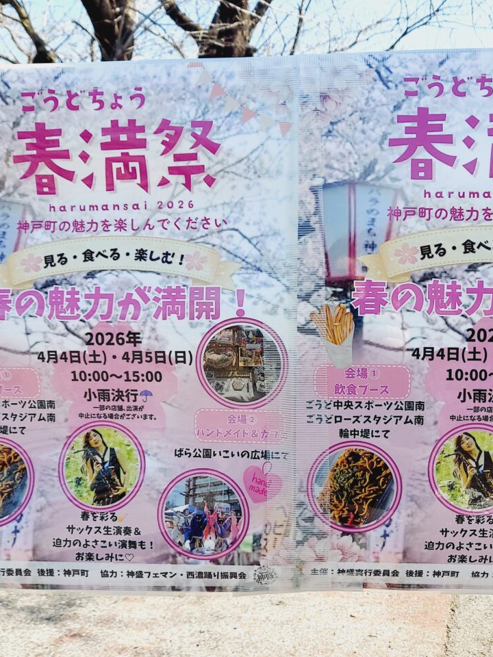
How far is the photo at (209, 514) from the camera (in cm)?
50.2
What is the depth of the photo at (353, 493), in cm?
49.2
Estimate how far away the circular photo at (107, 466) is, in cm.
50.8
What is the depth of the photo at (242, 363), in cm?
49.7
